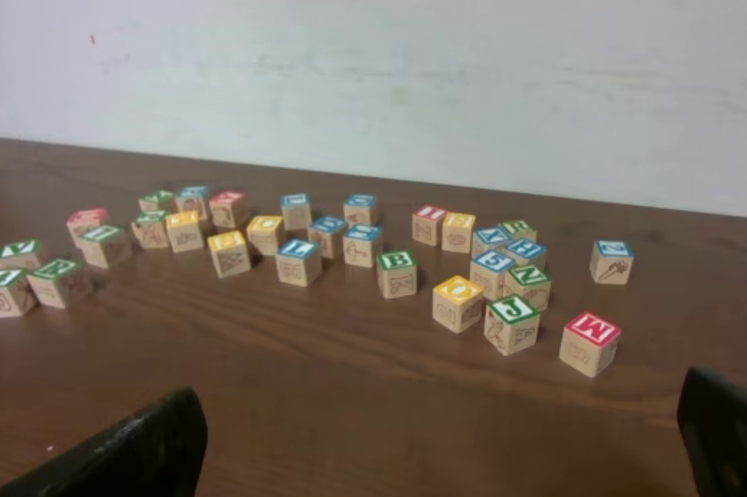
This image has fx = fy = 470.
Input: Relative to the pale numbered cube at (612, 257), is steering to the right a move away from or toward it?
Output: toward
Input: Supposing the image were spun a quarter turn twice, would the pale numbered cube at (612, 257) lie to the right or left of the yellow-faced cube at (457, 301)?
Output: left
